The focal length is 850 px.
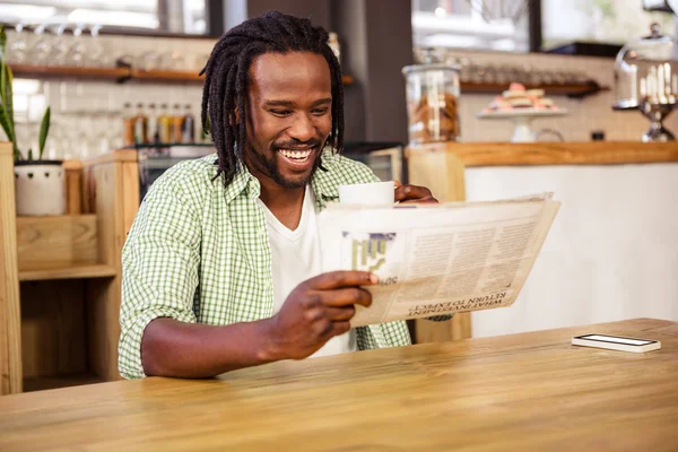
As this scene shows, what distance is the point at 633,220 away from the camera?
99.3 inches

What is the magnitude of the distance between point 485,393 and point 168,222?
0.62 meters

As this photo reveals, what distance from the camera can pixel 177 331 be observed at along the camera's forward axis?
1.19 m

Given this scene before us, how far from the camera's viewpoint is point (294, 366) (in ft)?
3.90

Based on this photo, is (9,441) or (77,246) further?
(77,246)

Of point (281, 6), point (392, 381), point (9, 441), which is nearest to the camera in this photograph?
point (9, 441)

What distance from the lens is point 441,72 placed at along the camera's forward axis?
262cm

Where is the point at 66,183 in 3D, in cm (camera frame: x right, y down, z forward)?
(-89, -14, 277)

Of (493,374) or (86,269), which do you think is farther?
(86,269)

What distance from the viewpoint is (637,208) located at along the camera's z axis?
2.53 meters

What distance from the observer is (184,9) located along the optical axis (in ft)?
17.0

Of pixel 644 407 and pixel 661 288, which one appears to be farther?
pixel 661 288

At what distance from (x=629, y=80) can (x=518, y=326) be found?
4.32 ft

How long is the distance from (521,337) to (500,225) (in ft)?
1.23

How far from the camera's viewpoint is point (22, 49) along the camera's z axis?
4461mm

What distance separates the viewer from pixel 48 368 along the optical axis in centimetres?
265

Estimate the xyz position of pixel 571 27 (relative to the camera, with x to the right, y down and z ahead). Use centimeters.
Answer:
(178, -152, 651)

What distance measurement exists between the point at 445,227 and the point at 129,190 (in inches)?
61.2

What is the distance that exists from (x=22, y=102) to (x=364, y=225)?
13.6ft

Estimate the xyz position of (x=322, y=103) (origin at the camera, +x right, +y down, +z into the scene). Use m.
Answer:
(-0.03, -0.21, 1.48)

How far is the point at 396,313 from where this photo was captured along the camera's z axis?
3.57 ft

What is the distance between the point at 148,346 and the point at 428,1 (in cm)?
515

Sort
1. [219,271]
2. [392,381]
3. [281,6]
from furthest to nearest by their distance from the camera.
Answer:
[281,6] → [219,271] → [392,381]
